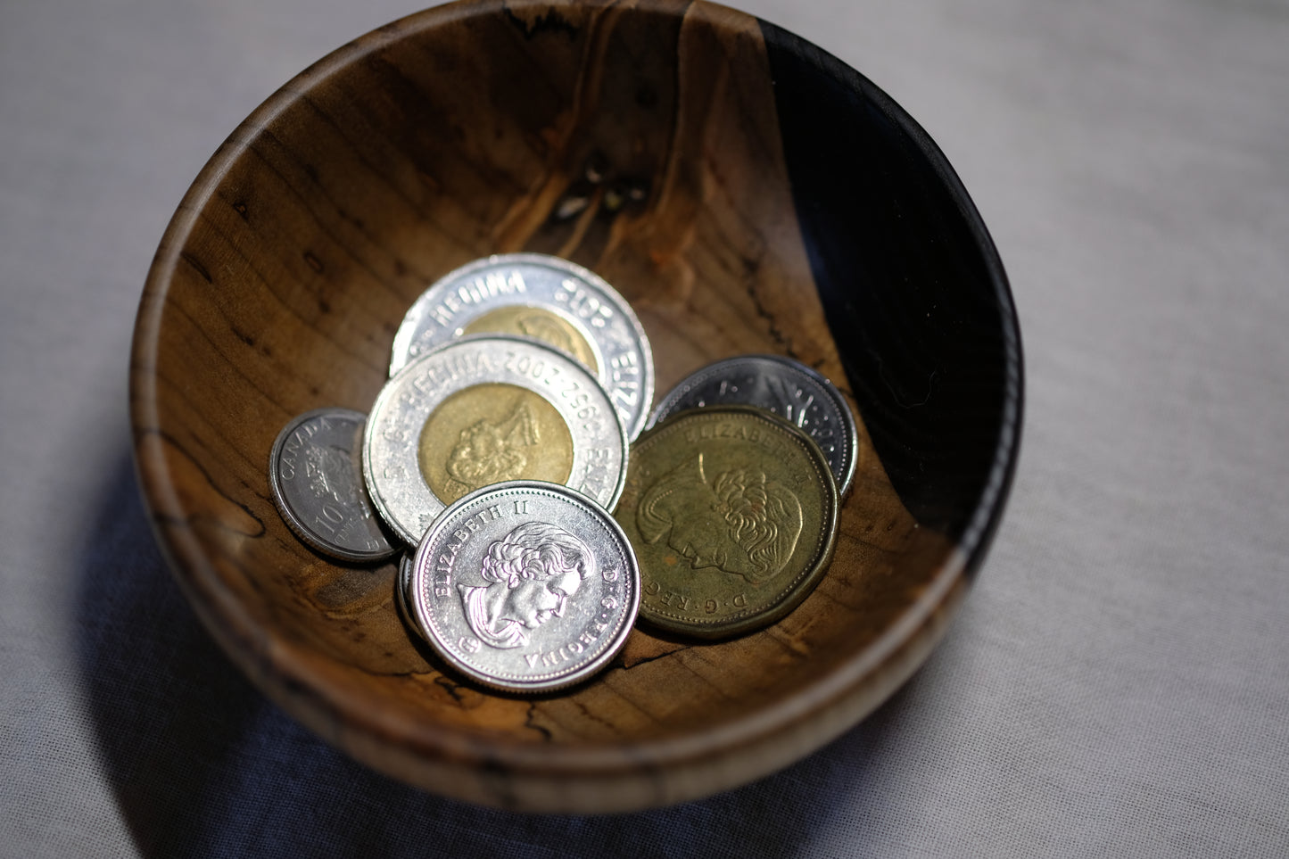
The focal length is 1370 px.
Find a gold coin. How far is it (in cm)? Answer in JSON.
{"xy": [726, 520], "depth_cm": 15.4}
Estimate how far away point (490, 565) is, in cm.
14.7
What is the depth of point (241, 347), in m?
0.15
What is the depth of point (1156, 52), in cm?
20.9
